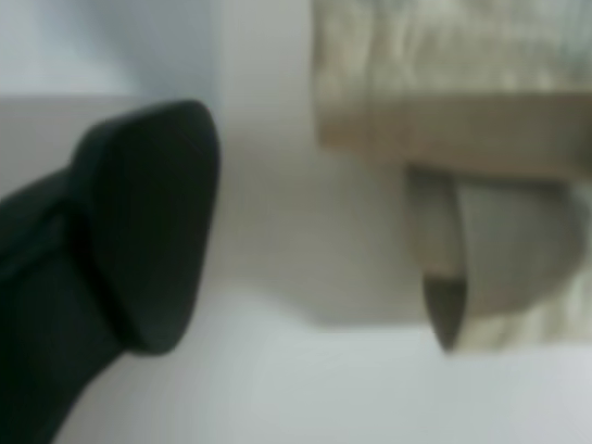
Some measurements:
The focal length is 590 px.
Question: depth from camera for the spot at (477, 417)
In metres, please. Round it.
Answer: The distance from the camera to the spot at (477, 417) is 0.15m.

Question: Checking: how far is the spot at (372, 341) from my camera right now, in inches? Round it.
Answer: The range from the camera to the spot at (372, 341) is 6in.

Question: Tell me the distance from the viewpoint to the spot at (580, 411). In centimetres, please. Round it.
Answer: Relative to the camera, the spot at (580, 411) sits at a depth of 15cm.

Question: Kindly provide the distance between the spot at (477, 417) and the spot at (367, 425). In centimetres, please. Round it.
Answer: The distance from the spot at (477, 417) to the spot at (367, 425) is 3cm.

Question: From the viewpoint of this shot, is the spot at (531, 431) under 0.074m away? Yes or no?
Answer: no

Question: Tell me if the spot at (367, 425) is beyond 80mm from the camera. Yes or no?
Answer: yes

